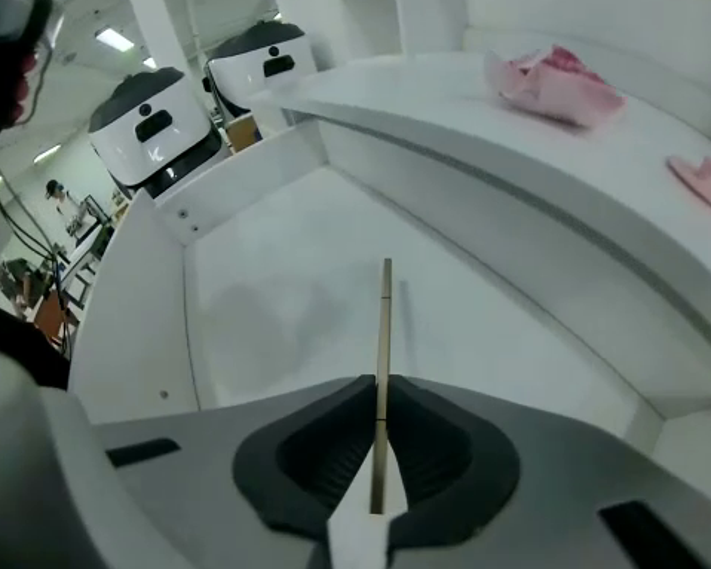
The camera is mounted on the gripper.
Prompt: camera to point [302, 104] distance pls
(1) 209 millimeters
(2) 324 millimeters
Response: 1

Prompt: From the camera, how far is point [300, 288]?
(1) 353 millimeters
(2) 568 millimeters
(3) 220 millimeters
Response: 3

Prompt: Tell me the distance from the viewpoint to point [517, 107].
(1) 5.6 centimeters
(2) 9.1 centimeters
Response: 2

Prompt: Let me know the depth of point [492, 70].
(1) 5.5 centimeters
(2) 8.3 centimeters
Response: 2

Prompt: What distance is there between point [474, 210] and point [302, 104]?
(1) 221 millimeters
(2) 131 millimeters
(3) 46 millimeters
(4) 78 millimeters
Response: 1

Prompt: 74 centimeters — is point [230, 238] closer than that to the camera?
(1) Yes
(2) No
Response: 1

